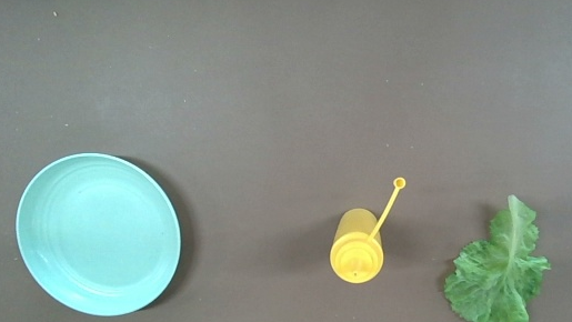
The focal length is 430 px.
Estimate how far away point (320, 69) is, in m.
0.493
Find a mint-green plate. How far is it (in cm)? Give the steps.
Pixel: (98, 237)
Opposite edges: (17, 234), (179, 234)
Size in the image = 179 − 17 = 162 px
True size ≈ 19.5 cm
Distance = focal length × true size / size in the image = 430 × 19.5 / 162 = 51.8 cm
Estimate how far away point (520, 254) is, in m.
0.502
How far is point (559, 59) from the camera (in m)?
0.483
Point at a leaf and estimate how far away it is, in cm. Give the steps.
Pixel: (491, 287)
Opposite edges: (464, 246), (541, 282)
Size in the image = √((541 − 464)² + (282 − 246)²) = 85 px
True size ≈ 10.6 cm
Distance = focal length × true size / size in the image = 430 × 10.6 / 85 = 53.6 cm
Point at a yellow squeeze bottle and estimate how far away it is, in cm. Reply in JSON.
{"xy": [358, 253], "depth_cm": 37.1}
